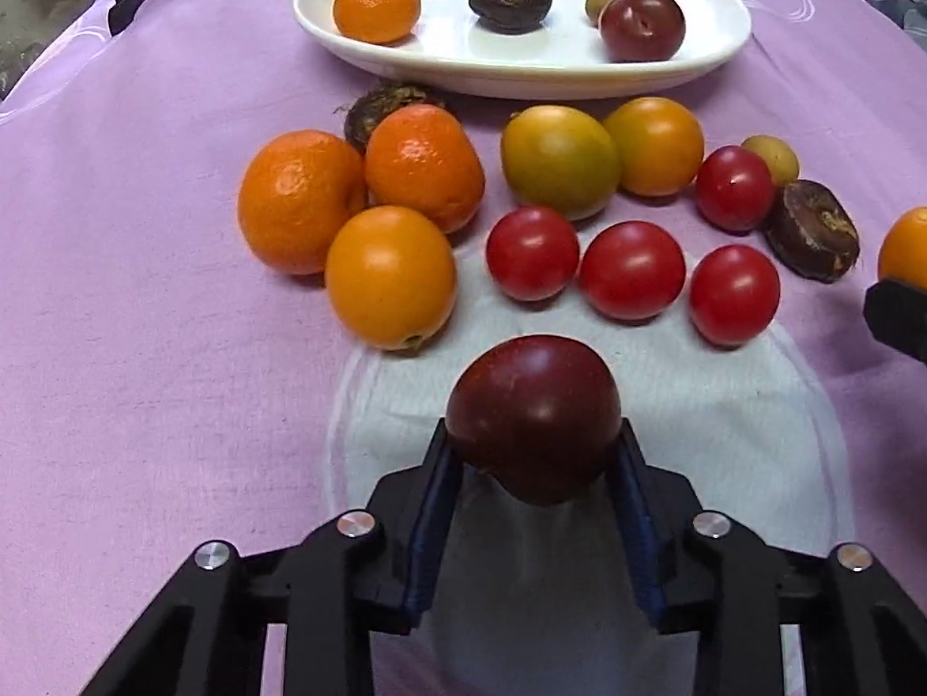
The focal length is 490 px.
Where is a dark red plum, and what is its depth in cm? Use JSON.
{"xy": [536, 414], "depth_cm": 9.6}
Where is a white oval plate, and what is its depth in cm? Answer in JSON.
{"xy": [714, 31], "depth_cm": 22.8}
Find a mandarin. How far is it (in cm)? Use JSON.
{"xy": [375, 7], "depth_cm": 18.8}
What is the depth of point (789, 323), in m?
0.154
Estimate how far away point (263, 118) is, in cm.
18.9
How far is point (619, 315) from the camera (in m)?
0.143
